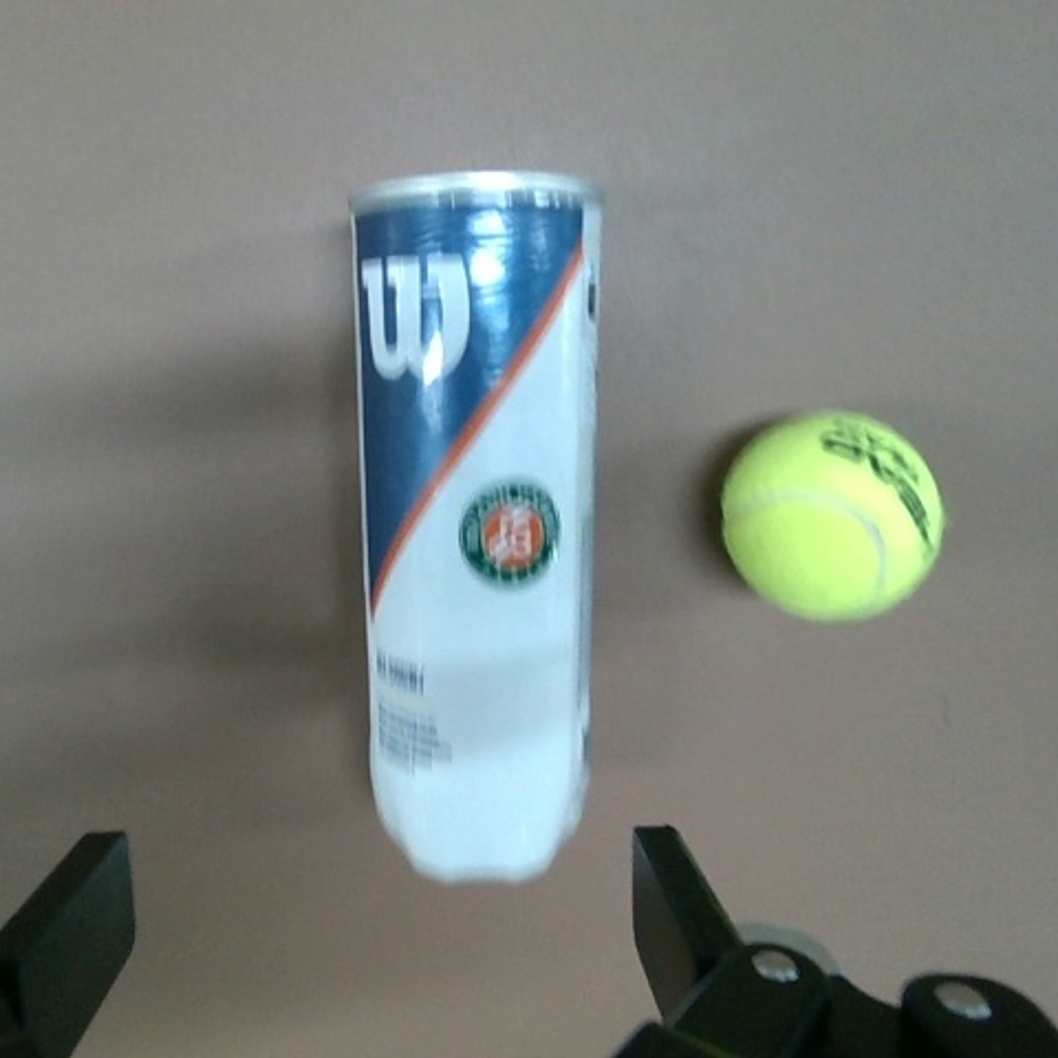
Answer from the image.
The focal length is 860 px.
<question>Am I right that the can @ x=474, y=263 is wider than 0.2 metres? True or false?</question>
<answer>false</answer>
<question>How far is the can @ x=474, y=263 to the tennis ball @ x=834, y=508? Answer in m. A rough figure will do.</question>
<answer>0.13</answer>
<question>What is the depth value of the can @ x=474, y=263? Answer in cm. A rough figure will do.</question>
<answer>22</answer>
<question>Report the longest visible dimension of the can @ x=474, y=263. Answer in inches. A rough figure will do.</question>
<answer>8</answer>
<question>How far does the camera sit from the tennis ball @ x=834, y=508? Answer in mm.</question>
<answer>252</answer>
